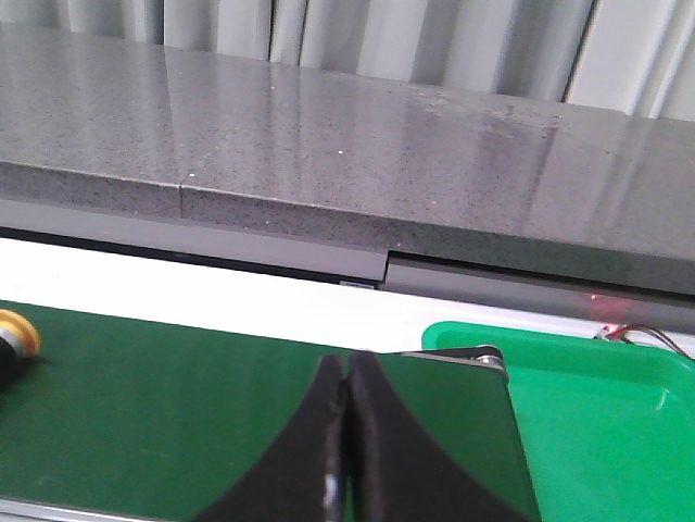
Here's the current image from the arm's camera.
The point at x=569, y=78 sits 106.1 cm from the camera.
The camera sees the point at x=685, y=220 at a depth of 62.2 cm.
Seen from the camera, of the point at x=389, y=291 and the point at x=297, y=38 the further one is the point at x=297, y=38.
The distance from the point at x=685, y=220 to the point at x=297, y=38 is 75.9 cm.
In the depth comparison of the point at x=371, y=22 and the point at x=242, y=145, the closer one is the point at x=242, y=145.
